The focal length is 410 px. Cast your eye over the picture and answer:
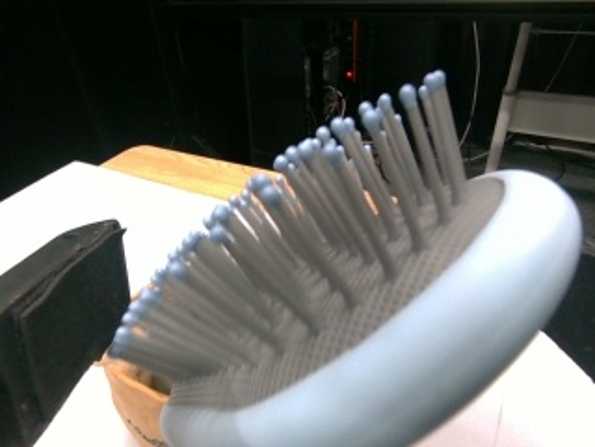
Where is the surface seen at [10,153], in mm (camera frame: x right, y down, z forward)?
(-780, -189, 1076)

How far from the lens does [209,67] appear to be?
142.7 cm

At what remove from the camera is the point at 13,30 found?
1.007 metres

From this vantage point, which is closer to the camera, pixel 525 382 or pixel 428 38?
pixel 525 382

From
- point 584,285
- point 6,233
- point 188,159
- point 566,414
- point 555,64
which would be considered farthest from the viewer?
point 555,64

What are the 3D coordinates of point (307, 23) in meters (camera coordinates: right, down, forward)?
(0.041, -0.828, 1.667)

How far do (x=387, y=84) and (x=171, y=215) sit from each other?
4.826 feet

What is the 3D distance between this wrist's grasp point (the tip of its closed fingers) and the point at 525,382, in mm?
188

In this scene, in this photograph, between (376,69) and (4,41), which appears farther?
(376,69)

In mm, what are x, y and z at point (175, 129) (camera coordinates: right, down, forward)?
(-422, -325, 1391)

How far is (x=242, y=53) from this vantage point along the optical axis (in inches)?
60.41

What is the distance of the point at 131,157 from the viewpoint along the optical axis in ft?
1.780

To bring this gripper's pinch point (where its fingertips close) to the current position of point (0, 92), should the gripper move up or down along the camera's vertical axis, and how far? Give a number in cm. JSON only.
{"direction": "up", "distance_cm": 34.3}

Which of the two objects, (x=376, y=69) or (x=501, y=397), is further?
(x=376, y=69)

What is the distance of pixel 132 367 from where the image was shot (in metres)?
0.167

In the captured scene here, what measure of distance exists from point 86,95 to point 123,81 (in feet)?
0.456

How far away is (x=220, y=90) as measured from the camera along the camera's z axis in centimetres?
150.5

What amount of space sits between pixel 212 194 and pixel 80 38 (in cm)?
101.9

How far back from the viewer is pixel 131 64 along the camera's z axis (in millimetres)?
1314

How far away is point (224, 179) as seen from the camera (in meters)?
0.474

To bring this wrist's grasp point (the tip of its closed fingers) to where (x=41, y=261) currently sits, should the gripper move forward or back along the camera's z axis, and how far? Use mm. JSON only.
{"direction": "back", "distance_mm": 42}

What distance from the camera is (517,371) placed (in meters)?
0.235

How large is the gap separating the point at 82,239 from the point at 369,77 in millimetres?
1854

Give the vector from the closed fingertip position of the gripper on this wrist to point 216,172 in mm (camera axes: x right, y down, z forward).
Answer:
(-106, -69, 379)

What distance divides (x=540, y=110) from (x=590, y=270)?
1565 millimetres

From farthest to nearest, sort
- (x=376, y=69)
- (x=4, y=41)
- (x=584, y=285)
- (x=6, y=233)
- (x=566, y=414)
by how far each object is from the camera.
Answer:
(x=376, y=69)
(x=4, y=41)
(x=6, y=233)
(x=566, y=414)
(x=584, y=285)

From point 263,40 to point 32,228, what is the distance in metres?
1.286
